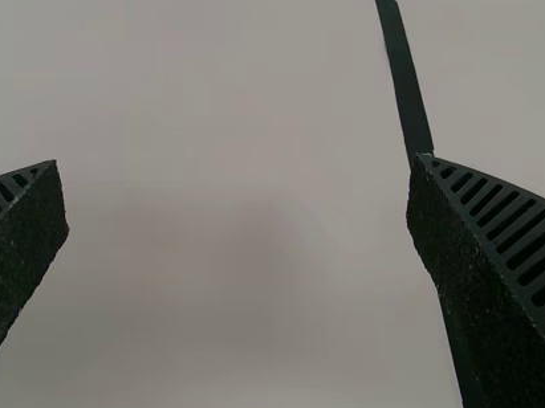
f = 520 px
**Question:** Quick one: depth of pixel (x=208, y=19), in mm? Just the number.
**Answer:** 449

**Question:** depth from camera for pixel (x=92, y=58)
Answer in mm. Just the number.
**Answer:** 419

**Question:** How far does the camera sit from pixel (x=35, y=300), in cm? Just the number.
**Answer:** 29.7

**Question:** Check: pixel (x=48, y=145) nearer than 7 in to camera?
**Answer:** Nope.

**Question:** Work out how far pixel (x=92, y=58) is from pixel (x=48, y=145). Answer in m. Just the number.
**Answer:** 0.095

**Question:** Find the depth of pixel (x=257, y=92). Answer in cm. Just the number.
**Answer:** 39.8

